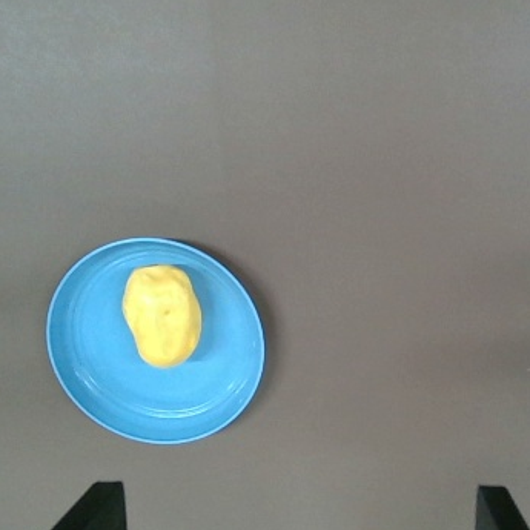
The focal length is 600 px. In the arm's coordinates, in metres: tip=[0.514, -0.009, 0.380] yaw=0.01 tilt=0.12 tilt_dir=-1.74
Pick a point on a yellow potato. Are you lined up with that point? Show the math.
Yellow potato: pixel (163, 314)
Going straight down, the gripper lands at: (338, 250)
Error right in the image ≈ -0.146 m
Error up in the image ≈ -0.043 m
Image right, in the arm's axes = (cos(yaw), sin(yaw)) = (cos(0.01), sin(0.01)) = (1.000, 0.010)
Image up, in the arm's axes = (-sin(yaw), cos(yaw)) = (-0.010, 1.000)
Move = error right × image right + error up × image up = -0.146 × (1.000, 0.010) + (-0.043) × (-0.010, 1.000) = (-0.146, -0.044) m
Goal = tip + move = (0.514, -0.009) + (-0.146, -0.044) = (0.368, -0.053) m
Length of the move = √((-0.146)² + (-0.044)²) = 0.152 m
Lined up (within 0.02 m)? 0.152 ≥ 0.02, so no
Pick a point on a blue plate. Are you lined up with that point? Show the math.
Blue plate: pixel (180, 403)
Going straight down, the gripper lands at: (338, 250)
Error right in the image ≈ -0.154 m
Error up in the image ≈ -0.146 m
Image right, in the arm's axes = (cos(yaw), sin(yaw)) = (cos(0.01), sin(0.01)) = (1.000, 0.010)
Image up, in the arm's axes = (-sin(yaw), cos(yaw)) = (-0.010, 1.000)
Move = error right × image right + error up × image up = -0.154 × (1.000, 0.010) + (-0.146) × (-0.010, 1.000) = (-0.153, -0.148) m
Goal = tip + move = (0.514, -0.009) + (-0.153, -0.148) = (0.361, -0.157) m
Length of the move = √((-0.153)² + (-0.148)²) = 0.213 m
Lined up (within 0.02 m)? 0.213 ≥ 0.02, so no
